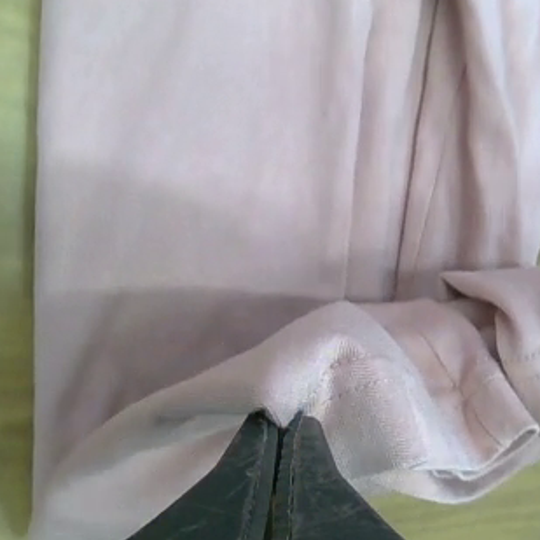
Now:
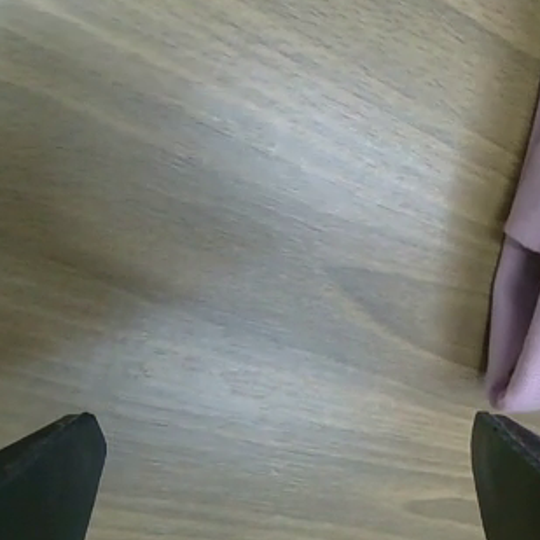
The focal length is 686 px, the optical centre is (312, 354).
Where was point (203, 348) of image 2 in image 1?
out of view
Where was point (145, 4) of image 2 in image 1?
out of view
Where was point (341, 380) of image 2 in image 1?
out of view
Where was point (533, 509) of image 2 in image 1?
on the gripper
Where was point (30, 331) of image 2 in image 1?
out of view
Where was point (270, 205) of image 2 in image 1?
out of view
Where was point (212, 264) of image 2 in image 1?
out of view
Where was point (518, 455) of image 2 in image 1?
on the gripper
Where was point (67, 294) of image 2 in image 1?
out of view
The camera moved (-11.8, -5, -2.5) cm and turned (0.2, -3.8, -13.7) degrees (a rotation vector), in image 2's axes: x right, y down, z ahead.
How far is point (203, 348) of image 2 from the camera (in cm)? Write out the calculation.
Match in image 1: out of view, so can't triangulate
Estimated depth ≈ 18.8 cm
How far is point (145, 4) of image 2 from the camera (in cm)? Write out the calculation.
Match in image 1: out of view, so can't triangulate
Estimated depth ≈ 15.2 cm
